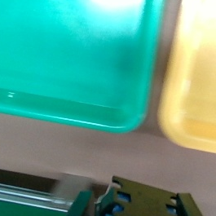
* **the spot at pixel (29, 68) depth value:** 36.6 centimetres
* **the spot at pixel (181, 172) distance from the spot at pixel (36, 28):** 23.1 centimetres
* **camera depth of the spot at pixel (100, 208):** 14.8 centimetres
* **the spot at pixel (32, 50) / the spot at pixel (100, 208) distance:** 25.2 centimetres
